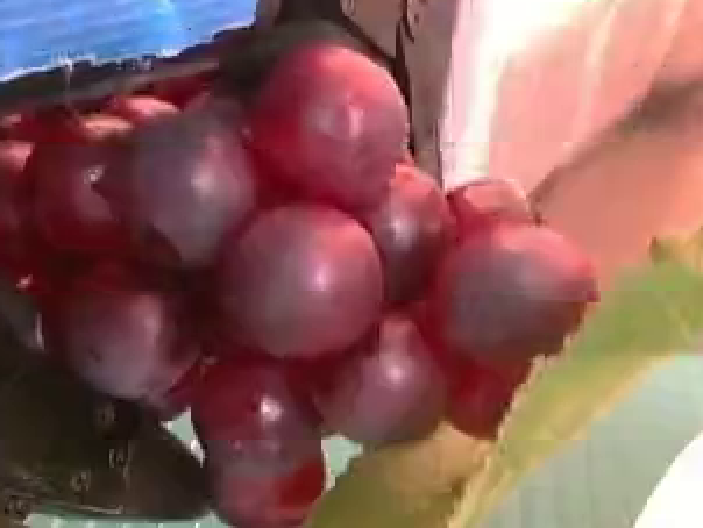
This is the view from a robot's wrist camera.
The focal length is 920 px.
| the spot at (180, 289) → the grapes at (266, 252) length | 1.4 centimeters. |
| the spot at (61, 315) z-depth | 10.9 centimeters. |
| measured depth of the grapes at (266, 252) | 10.7 centimeters. |
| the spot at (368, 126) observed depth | 10.9 centimeters. |
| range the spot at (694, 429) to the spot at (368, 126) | 27.8 centimeters. |
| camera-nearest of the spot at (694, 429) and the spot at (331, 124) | The spot at (331, 124). |
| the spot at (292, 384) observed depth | 11.9 centimeters. |
